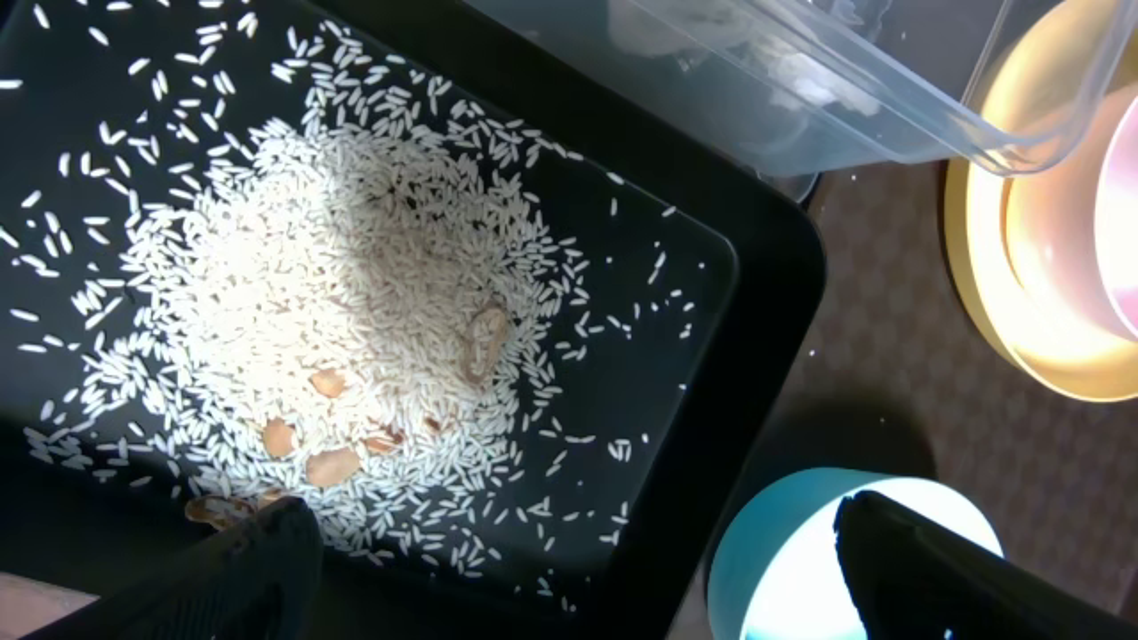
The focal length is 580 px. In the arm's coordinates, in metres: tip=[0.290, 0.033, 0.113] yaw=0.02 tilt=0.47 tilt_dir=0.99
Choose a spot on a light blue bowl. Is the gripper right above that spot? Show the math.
Light blue bowl: pixel (804, 589)
Spot straight below the gripper: (478, 390)
Gap right in the image ≈ 0.143 m
Gap up in the image ≈ -0.095 m
Image right, in the arm's axes = (cos(yaw), sin(yaw)) = (cos(0.02), sin(0.02)) = (1.000, 0.020)
Image up, in the arm's axes = (-sin(yaw), cos(yaw)) = (-0.020, 1.000)
Move = gap right · image right + gap up · image up = 0.143 · (1.000, 0.020) + (-0.095) · (-0.020, 1.000) = (0.145, -0.092) m
Target = tip + move = (0.290, 0.033) + (0.145, -0.092) = (0.435, -0.059) m
Distance to move = √(0.145² + (-0.092)²) = 0.172 m
Lined up (within 0.02 m)? 0.172 ≥ 0.02, so no
